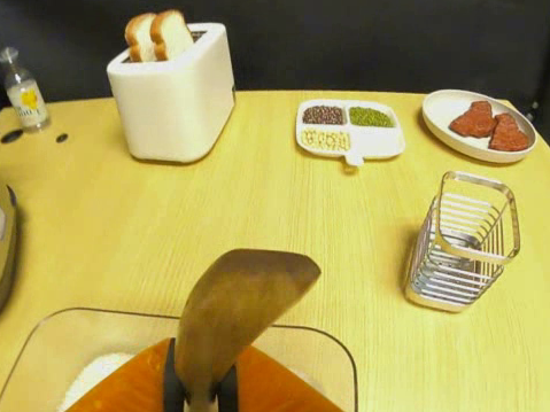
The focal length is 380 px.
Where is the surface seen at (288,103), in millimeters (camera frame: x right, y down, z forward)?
(29, -203, 633)

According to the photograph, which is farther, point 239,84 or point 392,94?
point 239,84

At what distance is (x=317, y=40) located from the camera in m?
0.700

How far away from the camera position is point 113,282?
350 millimetres

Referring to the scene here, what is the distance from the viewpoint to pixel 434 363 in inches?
10.81

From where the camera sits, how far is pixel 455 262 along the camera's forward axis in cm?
28.5

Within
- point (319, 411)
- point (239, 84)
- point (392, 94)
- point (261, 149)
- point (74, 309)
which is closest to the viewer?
point (319, 411)

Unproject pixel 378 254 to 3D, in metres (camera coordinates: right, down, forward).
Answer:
(0.110, 0.057, 0.374)

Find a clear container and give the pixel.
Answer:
(35,365)

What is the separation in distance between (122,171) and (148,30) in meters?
0.232

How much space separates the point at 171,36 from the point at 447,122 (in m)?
0.459

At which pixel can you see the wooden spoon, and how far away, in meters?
(239, 310), 0.093 meters

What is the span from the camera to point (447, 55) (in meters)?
0.717

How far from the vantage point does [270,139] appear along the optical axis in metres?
0.546

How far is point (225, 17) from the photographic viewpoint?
2.146 ft

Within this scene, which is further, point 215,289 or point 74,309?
point 74,309

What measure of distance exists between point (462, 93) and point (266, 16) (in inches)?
16.46

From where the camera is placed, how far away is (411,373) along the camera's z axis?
0.270 m

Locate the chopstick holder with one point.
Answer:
(464, 240)

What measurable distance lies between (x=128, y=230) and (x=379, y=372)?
32.3 cm
